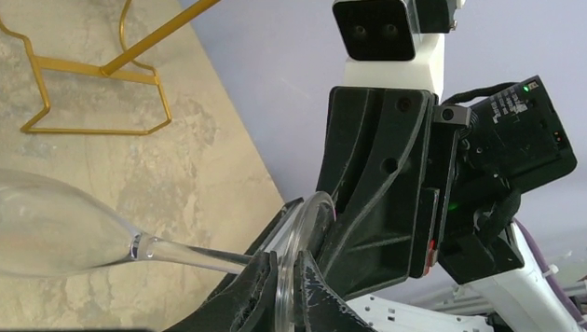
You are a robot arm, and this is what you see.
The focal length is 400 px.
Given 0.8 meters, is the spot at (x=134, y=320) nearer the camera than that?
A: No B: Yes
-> B
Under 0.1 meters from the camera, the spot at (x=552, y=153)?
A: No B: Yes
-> A
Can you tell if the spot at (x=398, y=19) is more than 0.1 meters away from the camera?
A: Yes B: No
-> A
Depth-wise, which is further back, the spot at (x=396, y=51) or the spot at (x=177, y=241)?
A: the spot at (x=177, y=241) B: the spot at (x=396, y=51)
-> A
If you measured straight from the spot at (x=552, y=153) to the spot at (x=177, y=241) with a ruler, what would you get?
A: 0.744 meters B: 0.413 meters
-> B
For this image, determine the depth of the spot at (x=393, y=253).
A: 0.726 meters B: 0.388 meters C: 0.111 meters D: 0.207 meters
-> D
